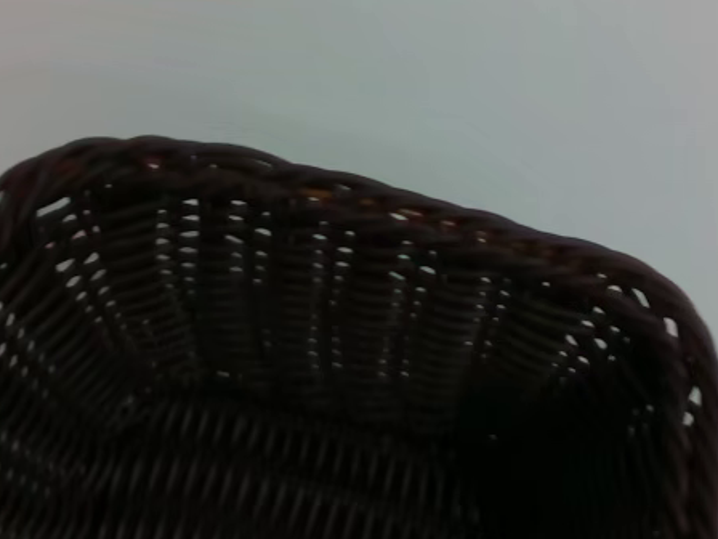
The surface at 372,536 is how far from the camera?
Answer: 300 mm.
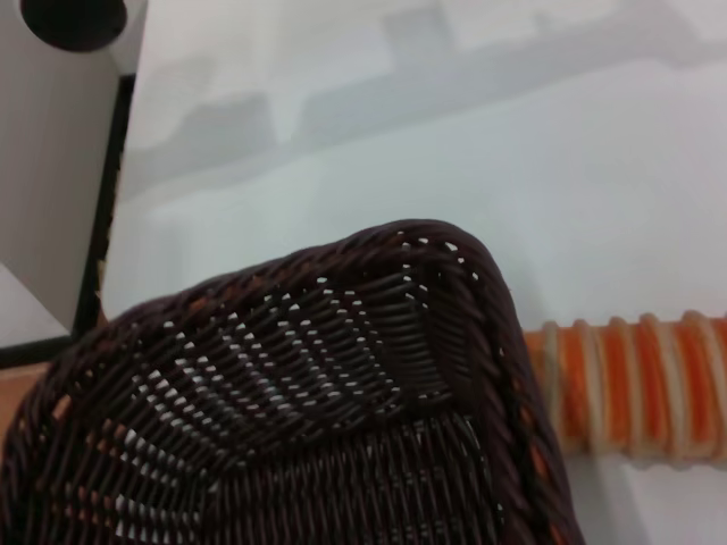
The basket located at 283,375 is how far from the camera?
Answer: 300 mm.
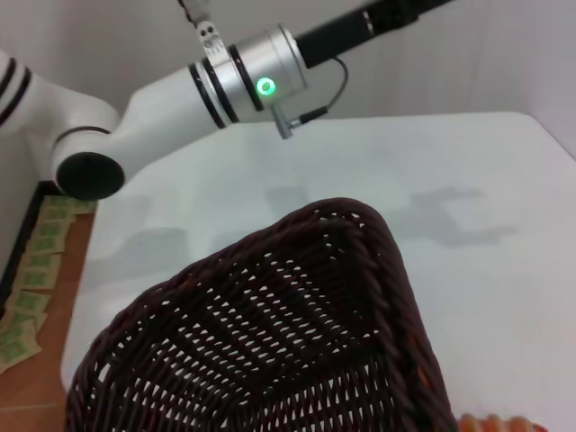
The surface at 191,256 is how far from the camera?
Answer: 552 mm.
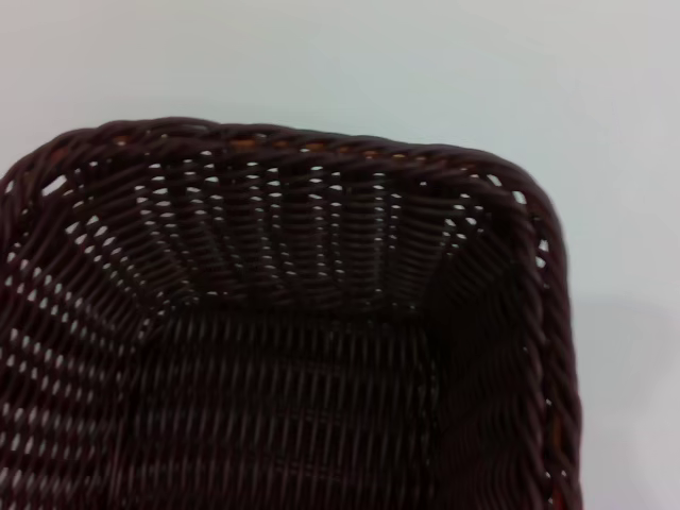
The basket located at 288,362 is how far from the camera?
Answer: 284 mm.
